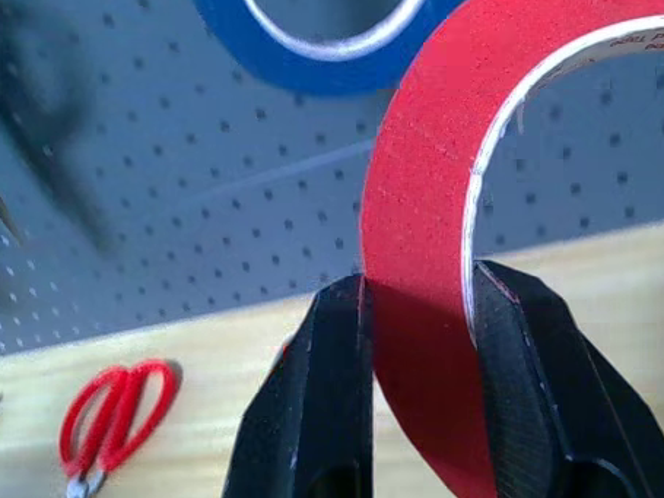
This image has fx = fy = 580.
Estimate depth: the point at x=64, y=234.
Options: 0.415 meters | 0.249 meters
0.415 meters
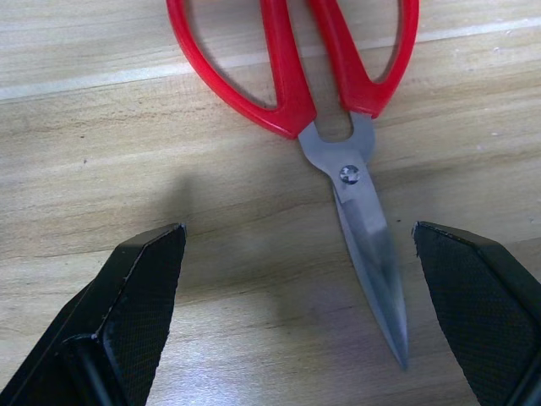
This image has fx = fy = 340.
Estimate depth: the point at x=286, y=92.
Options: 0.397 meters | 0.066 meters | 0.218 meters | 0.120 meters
0.120 meters
